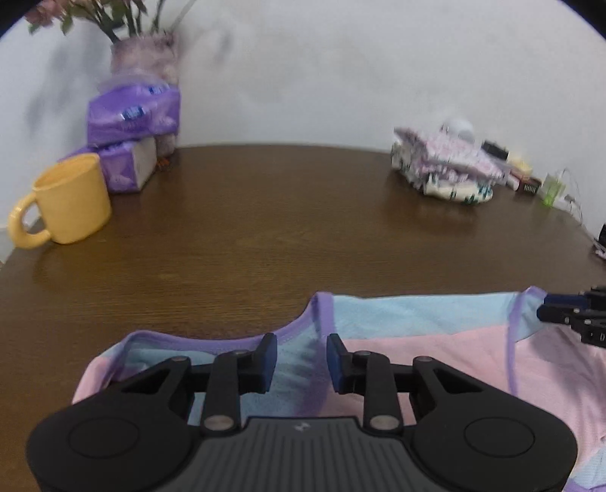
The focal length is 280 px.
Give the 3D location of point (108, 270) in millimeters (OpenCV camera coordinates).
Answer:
(-187, -4, 225)

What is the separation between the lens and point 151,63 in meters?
0.307

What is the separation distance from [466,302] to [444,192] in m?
0.244

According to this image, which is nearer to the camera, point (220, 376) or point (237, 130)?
point (220, 376)

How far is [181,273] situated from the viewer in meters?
0.234

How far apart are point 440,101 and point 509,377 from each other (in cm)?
63.6

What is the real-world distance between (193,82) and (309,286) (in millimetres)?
493

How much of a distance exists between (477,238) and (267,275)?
30.2cm

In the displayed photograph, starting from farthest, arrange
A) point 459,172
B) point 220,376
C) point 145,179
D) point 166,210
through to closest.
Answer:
point 459,172 → point 145,179 → point 166,210 → point 220,376

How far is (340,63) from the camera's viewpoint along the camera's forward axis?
45.7 centimetres

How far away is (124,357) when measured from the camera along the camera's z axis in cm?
14.6

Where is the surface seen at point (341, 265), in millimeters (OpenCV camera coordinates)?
(36, -8, 264)

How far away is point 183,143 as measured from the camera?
0.516 meters

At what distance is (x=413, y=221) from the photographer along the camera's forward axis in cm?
35.0

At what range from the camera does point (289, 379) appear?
170mm

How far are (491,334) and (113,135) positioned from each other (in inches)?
19.04

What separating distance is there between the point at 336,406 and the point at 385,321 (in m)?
0.082

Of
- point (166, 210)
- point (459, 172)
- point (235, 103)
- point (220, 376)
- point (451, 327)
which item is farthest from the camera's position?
point (235, 103)

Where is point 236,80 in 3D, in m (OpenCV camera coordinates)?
(-0.133, -0.386, 0.452)

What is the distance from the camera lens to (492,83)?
488 mm

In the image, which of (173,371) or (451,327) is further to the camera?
(451,327)

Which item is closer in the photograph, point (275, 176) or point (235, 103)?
point (275, 176)

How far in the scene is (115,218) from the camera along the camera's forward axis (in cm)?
28.7
